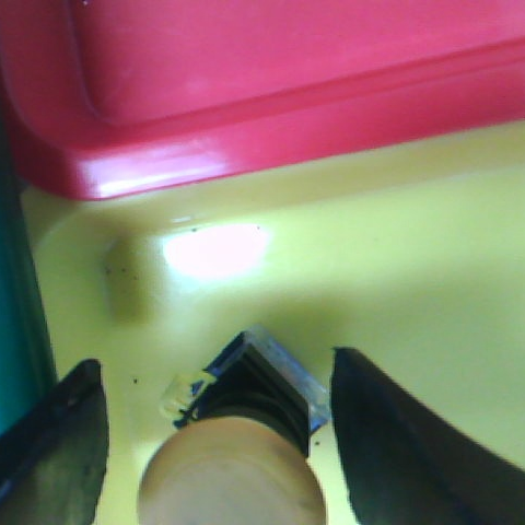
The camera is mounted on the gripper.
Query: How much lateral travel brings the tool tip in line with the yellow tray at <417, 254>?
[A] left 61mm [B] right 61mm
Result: B
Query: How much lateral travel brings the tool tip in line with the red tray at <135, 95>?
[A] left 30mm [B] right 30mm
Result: A
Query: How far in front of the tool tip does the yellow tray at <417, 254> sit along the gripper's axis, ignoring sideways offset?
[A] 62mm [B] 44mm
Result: A
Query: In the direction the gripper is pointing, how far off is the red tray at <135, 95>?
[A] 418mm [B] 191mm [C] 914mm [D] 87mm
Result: D
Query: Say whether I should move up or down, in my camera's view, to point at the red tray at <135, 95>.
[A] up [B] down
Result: A
